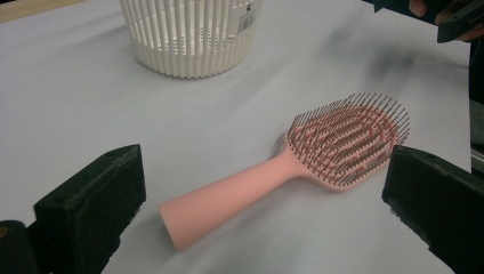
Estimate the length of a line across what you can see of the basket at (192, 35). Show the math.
Real span ≈ 12.5 cm
Edge pixels: (131, 38), (252, 38)
Apparent span = 252 - 131 = 121 px
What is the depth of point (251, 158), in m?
0.21
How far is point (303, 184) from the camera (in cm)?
20.2
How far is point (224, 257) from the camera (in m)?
0.16
